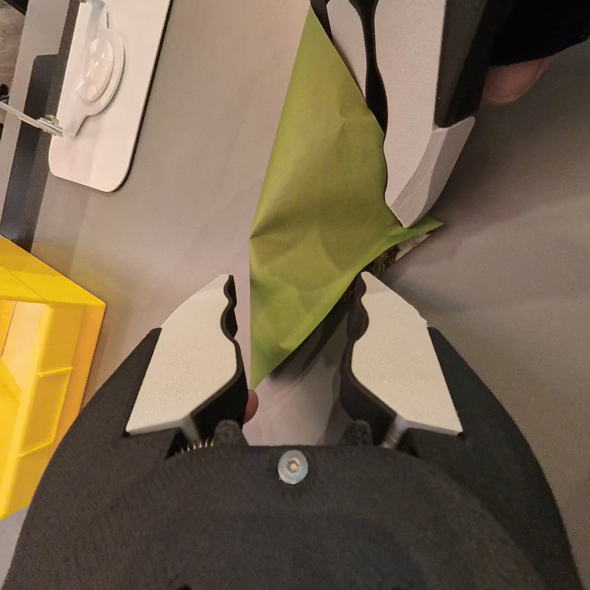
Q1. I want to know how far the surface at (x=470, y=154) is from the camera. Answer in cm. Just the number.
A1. 12

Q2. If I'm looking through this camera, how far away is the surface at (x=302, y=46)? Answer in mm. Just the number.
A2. 101

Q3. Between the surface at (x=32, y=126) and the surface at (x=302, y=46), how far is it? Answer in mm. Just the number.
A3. 455

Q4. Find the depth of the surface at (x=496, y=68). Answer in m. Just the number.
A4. 0.08

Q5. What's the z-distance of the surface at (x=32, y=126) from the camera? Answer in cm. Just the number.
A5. 34

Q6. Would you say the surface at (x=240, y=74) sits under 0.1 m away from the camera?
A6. no

